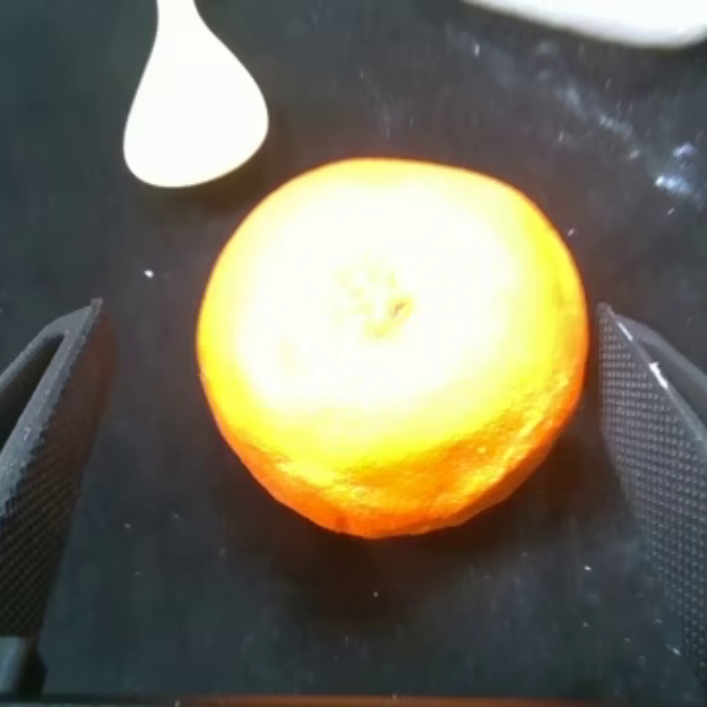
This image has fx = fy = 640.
Quick one: is the orange under 0.2 m wide? Reply YES or NO.
Answer:
YES
Estimate the distance between the camera and the orange. I need it in meters.
Answer:
0.104 m
